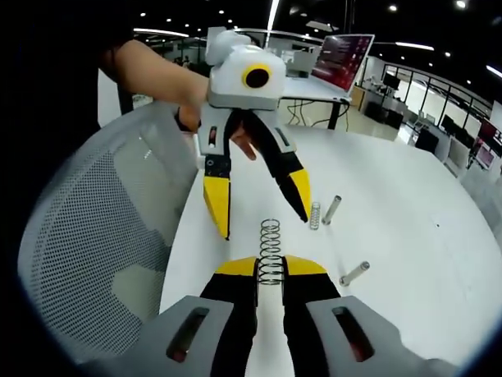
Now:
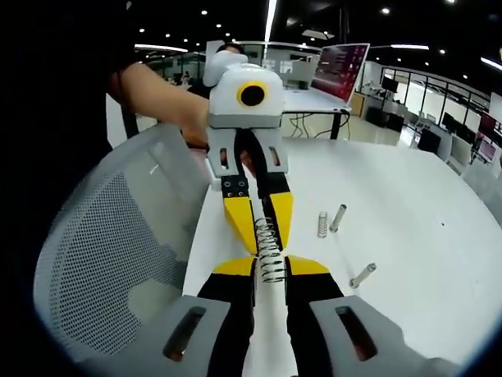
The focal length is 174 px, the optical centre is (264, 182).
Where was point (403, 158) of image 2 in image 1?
[400, 154]
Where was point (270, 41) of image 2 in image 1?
[272, 30]
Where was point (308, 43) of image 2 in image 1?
[311, 34]
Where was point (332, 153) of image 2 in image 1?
[329, 142]
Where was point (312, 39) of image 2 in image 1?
[316, 30]
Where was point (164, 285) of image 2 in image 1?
[149, 270]
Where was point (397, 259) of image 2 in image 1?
[390, 255]
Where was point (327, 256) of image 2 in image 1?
[319, 251]
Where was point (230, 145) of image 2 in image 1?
[221, 125]
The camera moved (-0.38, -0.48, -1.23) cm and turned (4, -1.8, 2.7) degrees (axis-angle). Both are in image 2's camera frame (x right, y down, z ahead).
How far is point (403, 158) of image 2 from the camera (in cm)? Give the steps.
Same point in image 1: (400, 154)
Lens distortion: too large to triangulate
Depth by eye ≈ 57.3 cm
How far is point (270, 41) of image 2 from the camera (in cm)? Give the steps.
Same point in image 1: (272, 30)
Lens distortion: too large to triangulate
Depth by eye ≈ 425.6 cm
